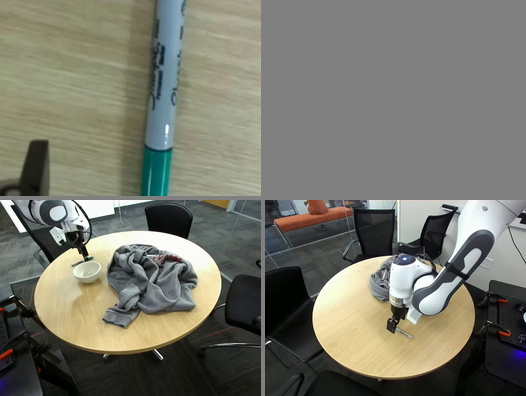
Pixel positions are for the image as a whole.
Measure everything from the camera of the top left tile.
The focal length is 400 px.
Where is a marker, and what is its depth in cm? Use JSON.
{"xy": [166, 54], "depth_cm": 15.6}
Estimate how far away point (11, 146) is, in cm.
17.6
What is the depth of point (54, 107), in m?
0.171
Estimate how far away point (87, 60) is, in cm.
16.4
